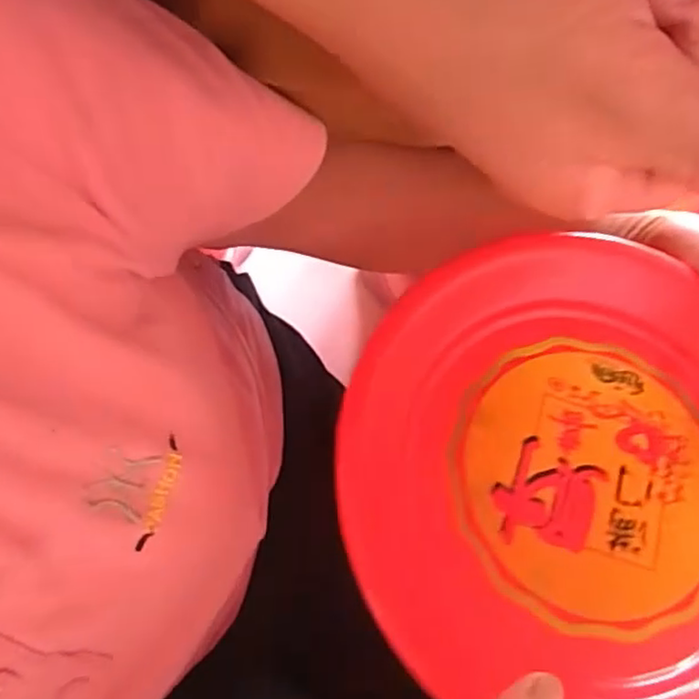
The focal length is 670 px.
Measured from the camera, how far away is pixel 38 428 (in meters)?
0.214

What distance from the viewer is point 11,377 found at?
20.4 cm

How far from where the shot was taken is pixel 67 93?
0.646ft

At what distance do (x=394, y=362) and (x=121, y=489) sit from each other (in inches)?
4.80

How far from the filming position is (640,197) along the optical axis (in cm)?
17.1

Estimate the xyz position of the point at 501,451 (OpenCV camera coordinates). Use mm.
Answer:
(69, 47, 298)

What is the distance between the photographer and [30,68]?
18.8 cm

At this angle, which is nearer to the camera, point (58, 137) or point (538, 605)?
point (58, 137)

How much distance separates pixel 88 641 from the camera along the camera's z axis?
268 mm

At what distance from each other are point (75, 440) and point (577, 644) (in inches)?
8.28

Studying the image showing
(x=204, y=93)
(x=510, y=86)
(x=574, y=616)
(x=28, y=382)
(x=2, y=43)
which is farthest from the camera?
(x=574, y=616)

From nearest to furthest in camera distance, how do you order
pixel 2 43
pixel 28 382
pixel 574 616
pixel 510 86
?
pixel 510 86, pixel 2 43, pixel 28 382, pixel 574 616

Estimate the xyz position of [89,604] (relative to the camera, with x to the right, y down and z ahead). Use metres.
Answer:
(-0.099, 0.098, 0.260)

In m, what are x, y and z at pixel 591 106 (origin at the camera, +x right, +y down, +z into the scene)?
(0.052, -0.052, 0.141)

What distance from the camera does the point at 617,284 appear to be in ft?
1.087

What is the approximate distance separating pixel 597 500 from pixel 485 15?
0.224 meters

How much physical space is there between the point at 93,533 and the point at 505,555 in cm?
16.5

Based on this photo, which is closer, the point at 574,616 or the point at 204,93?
the point at 204,93

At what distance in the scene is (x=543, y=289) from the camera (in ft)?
1.082

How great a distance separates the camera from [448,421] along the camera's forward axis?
29.8 centimetres

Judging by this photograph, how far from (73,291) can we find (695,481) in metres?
0.277

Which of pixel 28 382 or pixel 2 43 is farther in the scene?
pixel 28 382

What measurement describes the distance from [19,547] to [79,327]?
7.5 cm
